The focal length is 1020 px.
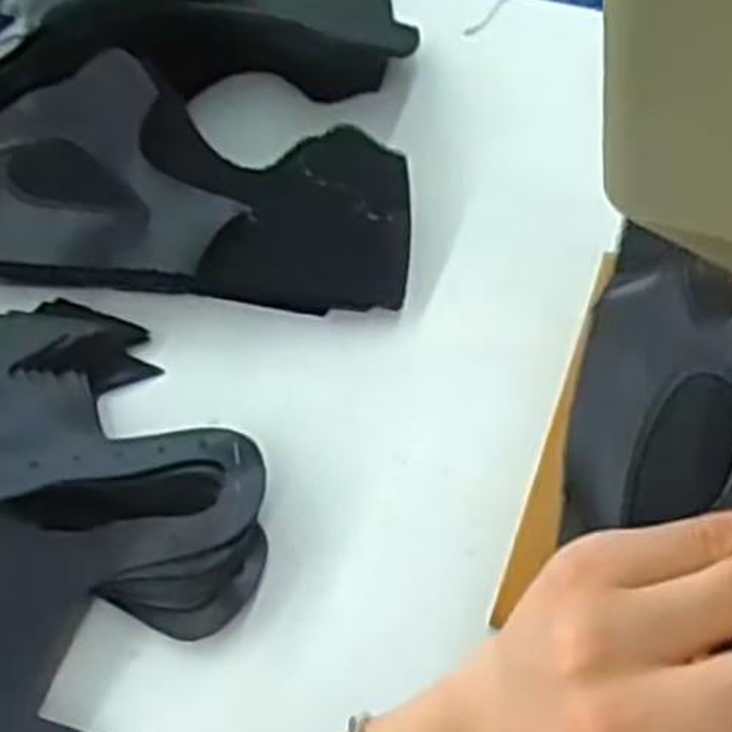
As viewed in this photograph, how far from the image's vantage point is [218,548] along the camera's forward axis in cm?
44.5

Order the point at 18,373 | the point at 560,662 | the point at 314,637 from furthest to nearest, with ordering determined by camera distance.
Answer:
the point at 18,373 > the point at 314,637 > the point at 560,662

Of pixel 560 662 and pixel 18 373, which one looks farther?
pixel 18 373

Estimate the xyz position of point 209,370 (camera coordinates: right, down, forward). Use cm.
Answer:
(-7.6, 0.5, 53.7)

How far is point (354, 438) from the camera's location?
50.1 centimetres

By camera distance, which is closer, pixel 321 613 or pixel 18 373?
pixel 321 613

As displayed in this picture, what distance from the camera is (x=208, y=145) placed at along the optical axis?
21.51 inches

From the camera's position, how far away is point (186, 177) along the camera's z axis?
540 mm

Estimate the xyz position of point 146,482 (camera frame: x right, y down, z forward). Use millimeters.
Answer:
(-95, 54, 469)

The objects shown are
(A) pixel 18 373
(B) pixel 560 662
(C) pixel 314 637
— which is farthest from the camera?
(A) pixel 18 373

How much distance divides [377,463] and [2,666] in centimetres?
18.8

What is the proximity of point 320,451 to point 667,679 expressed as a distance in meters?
0.296

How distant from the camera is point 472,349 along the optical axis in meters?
0.515

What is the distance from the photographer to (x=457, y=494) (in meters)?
0.477

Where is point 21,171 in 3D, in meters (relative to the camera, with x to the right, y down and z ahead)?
(-0.166, -0.091, 0.559)

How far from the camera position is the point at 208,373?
0.536 meters

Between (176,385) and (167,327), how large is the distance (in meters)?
0.034

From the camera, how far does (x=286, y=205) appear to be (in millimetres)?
545

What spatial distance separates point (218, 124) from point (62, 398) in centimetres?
15.7

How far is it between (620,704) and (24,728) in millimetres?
318

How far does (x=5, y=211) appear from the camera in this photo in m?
0.557

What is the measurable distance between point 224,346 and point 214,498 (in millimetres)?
105
